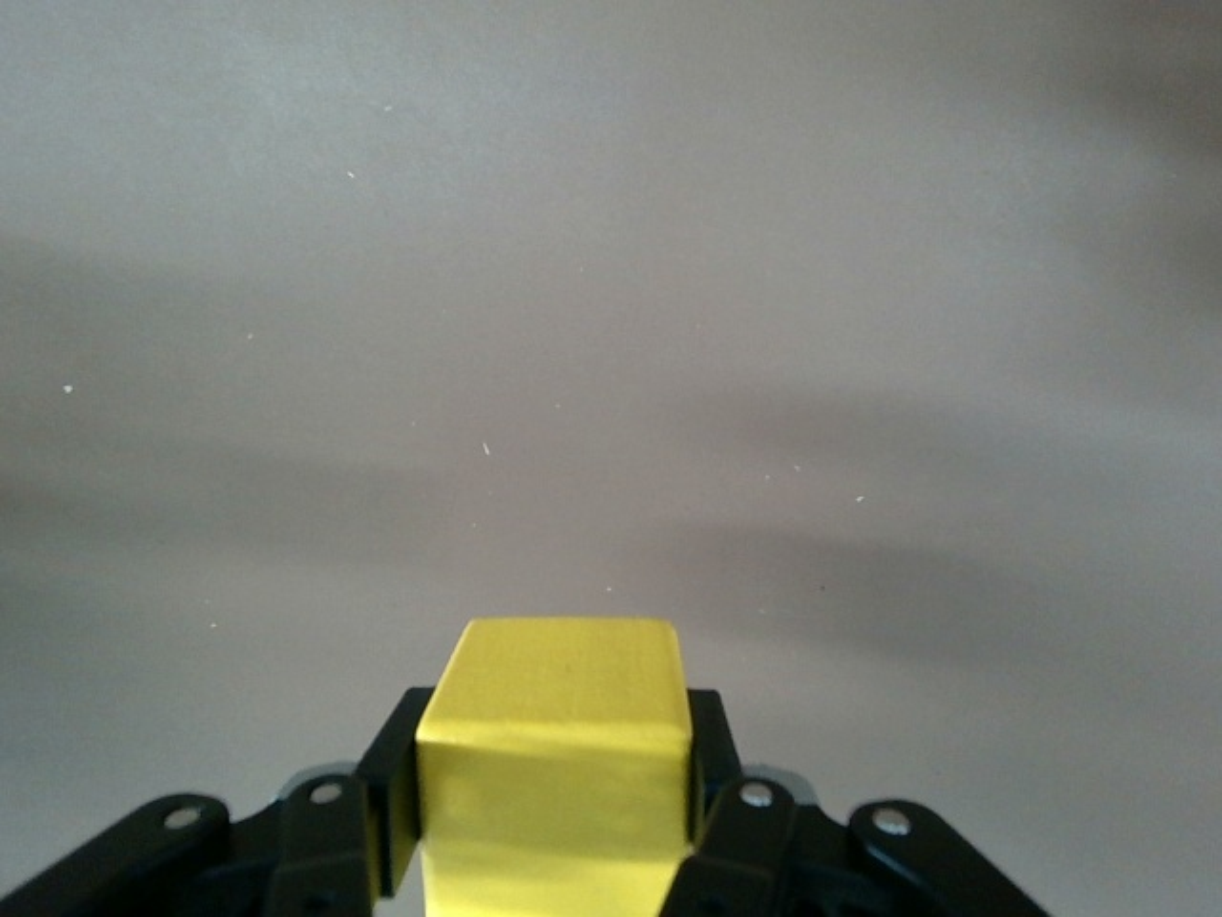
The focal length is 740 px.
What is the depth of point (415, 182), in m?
0.34
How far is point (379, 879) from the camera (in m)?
0.12
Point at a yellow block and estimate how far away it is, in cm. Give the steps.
Location: (554, 736)
Edge pixels: (419, 767), (688, 767)
Apparent size = 688 - 419 = 269 px
True size ~ 4.9 cm
Distance from the camera = focal length * true size / apparent size = 740 * 4.9 / 269 = 13.5 cm
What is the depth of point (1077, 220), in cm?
33.0
